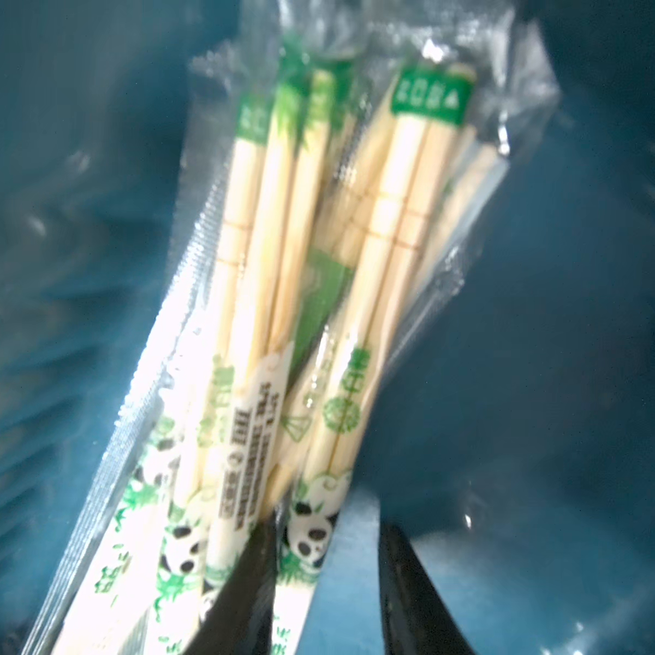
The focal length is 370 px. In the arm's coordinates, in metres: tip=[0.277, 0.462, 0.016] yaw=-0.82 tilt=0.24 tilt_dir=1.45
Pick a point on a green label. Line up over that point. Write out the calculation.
Green label: at (432, 94)
Spot straight below the gripper: (327, 539)
Error right in the image ≈ 0.017 m
Error up in the image ≈ 0.092 m
Image right, in the arm's axes = (cos(yaw), sin(yaw)) = (cos(-0.82), sin(-0.82)) = (0.682, -0.731)
Image up, in the arm's axes = (-sin(yaw), cos(yaw)) = (0.731, 0.682)
Move = error right × image right + error up × image up = 0.017 × (0.682, -0.731) + 0.092 × (0.731, 0.682) = (0.079, 0.050) m
Goal = tip + move = (0.277, 0.462) + (0.079, 0.050) = (0.356, 0.512) m
Length of the move = √(0.079² + 0.050²) = 0.093 m
Lined up before the move (within 0.02 m)? 0.093 ≥ 0.02, so no
